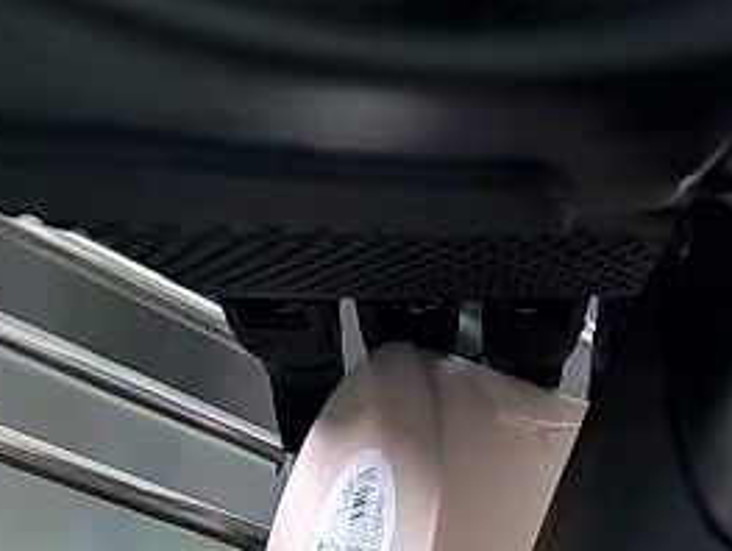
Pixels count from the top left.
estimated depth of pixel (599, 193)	6.5 cm
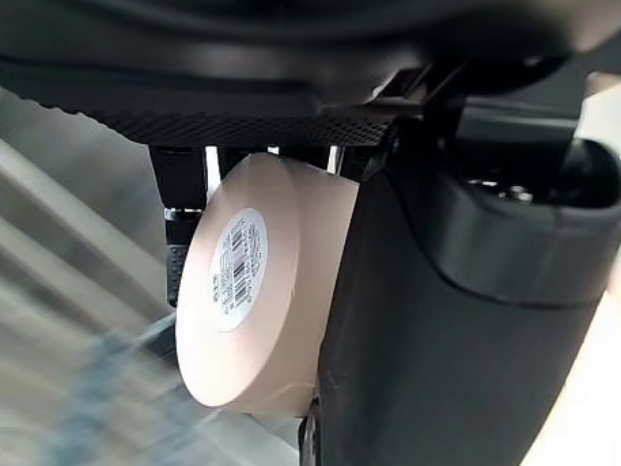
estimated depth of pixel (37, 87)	5.9 cm
